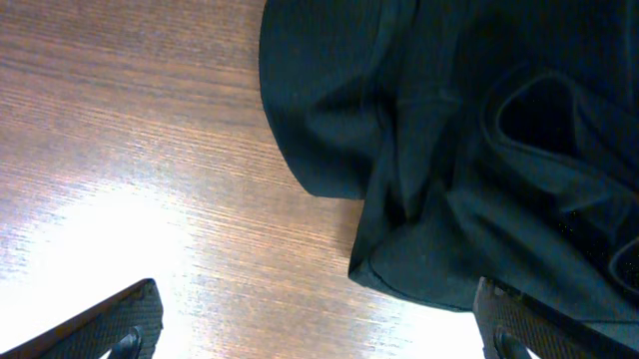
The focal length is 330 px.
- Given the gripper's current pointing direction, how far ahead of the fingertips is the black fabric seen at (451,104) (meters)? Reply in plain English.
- The approach depth from the fingertips to the black fabric seen at (451,104) is about 0.081 m.
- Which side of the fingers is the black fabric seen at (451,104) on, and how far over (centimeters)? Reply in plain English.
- To be in line with the black fabric seen at (451,104), the fingertips should slide 6.2 cm right.
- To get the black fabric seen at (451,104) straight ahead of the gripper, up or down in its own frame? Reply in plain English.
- To aim directly at the black fabric seen at (451,104), the end effector must shift, in its own frame, up.
